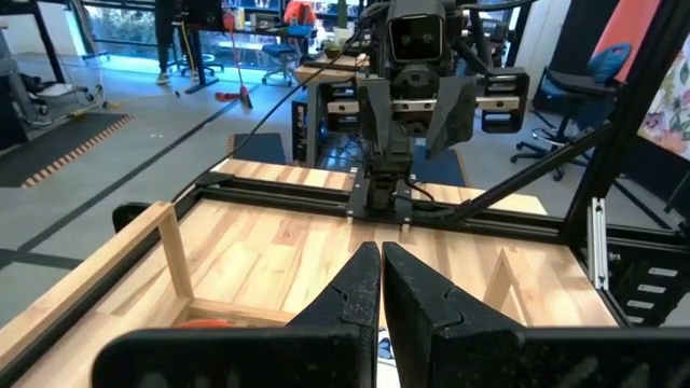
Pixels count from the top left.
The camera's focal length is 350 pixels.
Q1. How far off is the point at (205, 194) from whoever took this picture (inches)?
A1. That's 28.3 in.

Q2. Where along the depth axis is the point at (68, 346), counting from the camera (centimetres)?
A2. About 41.6 cm.

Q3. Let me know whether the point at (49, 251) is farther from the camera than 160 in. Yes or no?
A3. No

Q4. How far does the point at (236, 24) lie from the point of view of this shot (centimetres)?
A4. About 422.6 cm from the camera.

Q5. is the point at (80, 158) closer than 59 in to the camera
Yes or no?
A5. No

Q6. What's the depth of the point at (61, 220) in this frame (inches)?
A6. Depth: 80.0 in.

